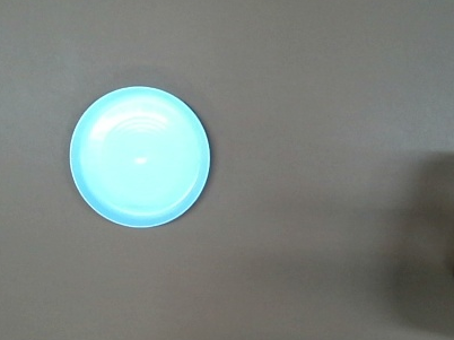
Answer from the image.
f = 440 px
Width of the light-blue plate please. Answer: About 7.3 inches.
